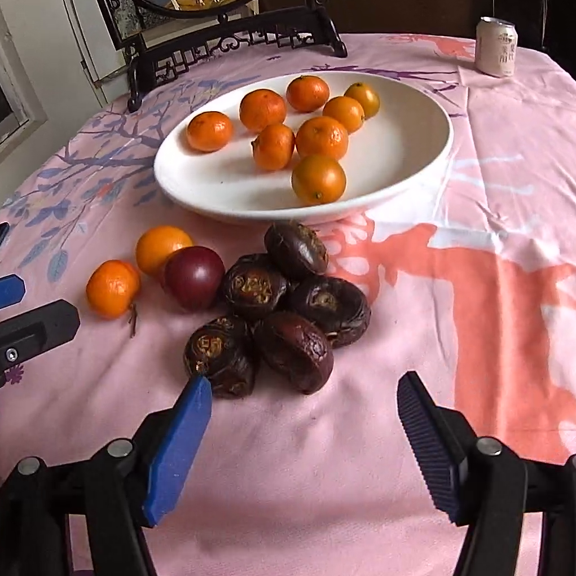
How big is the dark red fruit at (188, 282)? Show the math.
Actual span ≈ 3.7 cm
Edges: (182, 308), (199, 245)
Span in the image = √((199 − 182)² + (308 − 245)²) = 65 px
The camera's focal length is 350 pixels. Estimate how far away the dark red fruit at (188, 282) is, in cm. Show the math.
Depth = focal length × actual span ÷ span in the image = 350 × 3.7 ÷ 65 = 19.9 cm
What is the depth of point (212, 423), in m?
0.162
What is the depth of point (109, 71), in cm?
115.6
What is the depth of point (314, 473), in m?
0.141
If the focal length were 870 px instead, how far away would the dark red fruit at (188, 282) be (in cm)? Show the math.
Depth = focal length × actual span ÷ span in the image = 870 × 3.7 ÷ 65 = 49.5 cm
